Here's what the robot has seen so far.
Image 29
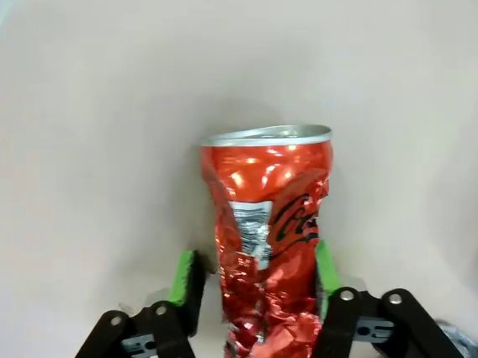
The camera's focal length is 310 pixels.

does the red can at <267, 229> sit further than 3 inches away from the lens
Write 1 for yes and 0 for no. 1
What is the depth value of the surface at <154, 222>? 6.1 inches
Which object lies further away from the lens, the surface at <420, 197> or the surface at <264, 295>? The surface at <420, 197>
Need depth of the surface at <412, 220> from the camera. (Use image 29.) 6.1 inches
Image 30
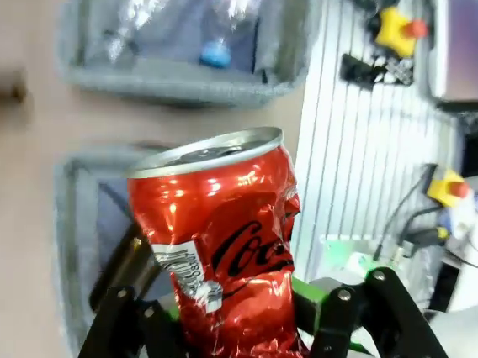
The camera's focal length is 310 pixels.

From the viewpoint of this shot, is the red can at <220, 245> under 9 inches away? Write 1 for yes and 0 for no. 1
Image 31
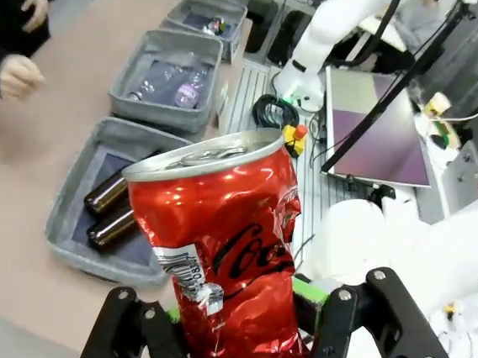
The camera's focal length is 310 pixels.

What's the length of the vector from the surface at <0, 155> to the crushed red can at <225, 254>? 26.6 inches
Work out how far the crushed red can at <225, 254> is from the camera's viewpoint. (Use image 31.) 4.1 inches
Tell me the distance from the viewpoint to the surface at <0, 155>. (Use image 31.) 20.7 inches
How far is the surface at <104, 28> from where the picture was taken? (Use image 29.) 5.2 inches
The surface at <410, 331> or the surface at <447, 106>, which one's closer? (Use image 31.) The surface at <410, 331>
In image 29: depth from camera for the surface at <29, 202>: 6.1 inches
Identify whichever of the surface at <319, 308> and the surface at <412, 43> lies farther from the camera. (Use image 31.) The surface at <412, 43>
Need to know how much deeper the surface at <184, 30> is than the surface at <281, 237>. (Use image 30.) 7.9 inches
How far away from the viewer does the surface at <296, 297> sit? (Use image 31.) 4.7 inches
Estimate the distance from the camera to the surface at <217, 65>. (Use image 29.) 5.4 inches
